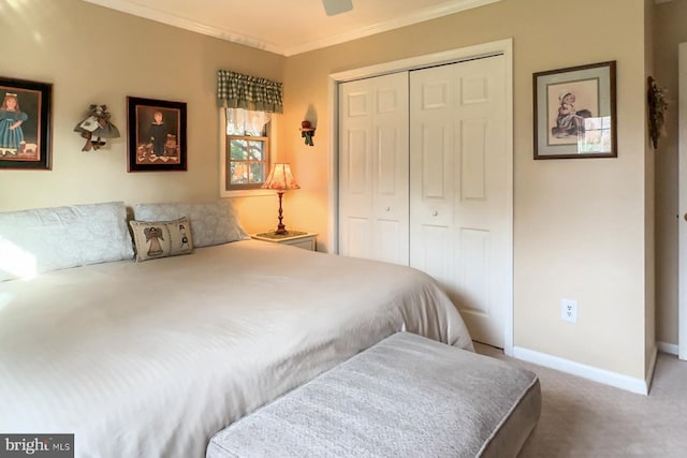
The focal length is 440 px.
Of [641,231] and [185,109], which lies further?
[185,109]

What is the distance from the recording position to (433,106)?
3.27 metres

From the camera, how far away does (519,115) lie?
2.82 metres

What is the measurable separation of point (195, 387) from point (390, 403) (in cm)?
59

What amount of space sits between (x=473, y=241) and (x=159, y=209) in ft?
7.25

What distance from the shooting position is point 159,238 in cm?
283

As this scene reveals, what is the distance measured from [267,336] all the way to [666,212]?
2.86 m

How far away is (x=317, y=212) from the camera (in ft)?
13.3

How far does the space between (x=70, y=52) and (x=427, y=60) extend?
2376mm

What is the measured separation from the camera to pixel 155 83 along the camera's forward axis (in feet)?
10.5

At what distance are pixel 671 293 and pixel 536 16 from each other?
2.04 m

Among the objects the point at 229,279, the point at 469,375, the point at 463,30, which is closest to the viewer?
the point at 469,375

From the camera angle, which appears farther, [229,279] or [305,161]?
[305,161]

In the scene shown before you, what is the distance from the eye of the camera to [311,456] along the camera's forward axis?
1.14 meters

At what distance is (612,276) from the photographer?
2539mm

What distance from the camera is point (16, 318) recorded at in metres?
1.64

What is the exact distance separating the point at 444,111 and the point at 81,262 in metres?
2.56

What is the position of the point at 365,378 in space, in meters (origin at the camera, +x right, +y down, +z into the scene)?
(0.08, 0.52, 1.55)

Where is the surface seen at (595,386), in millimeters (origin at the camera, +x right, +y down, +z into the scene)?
(1461, 916, 2562)

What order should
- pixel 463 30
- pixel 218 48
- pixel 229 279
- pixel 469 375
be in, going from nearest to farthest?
1. pixel 469 375
2. pixel 229 279
3. pixel 463 30
4. pixel 218 48

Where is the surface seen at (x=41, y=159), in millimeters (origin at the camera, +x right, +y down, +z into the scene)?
(-1838, -424, 2686)

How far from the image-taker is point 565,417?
7.33 feet
